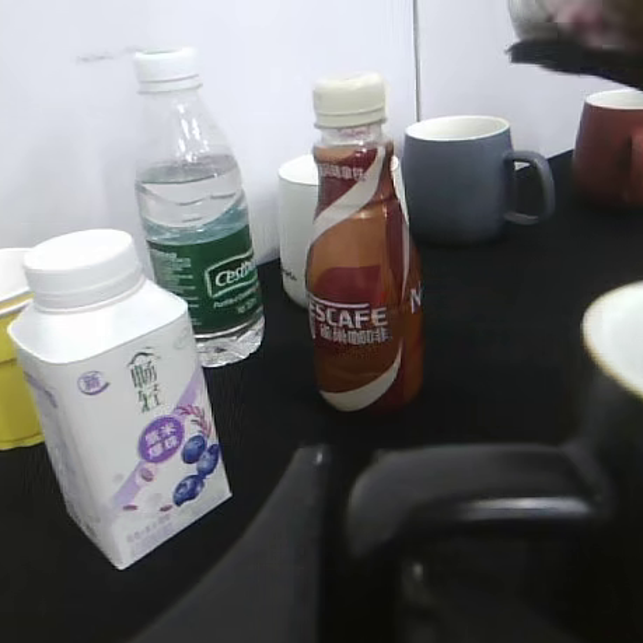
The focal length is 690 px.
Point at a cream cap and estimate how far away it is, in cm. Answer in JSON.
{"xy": [350, 101], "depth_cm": 28.8}
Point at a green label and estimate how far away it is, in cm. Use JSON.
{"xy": [210, 280], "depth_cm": 37.4}
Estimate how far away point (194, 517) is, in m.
0.28
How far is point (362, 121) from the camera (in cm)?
29.2
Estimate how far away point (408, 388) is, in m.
0.34
